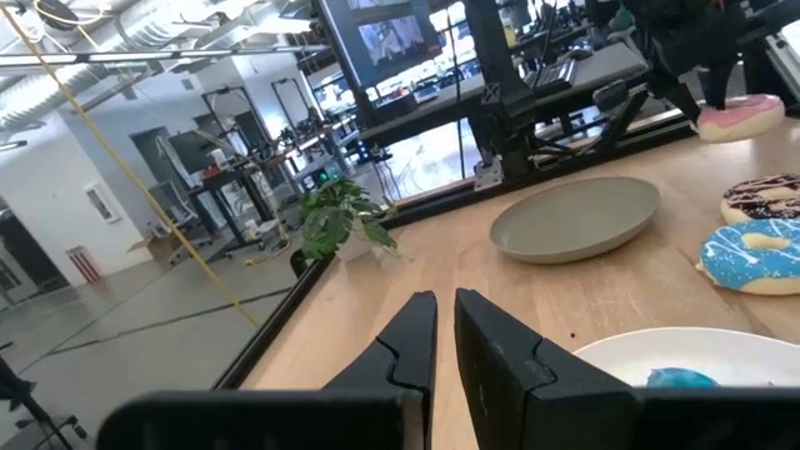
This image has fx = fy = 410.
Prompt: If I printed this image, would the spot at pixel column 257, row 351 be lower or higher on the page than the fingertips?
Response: Lower.

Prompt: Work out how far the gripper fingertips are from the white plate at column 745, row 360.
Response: 251 millimetres.

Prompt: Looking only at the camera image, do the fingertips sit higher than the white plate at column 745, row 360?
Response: Yes.

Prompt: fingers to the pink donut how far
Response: 449 millimetres.

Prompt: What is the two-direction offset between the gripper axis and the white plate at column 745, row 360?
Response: Right 201 millimetres / down 105 millimetres.

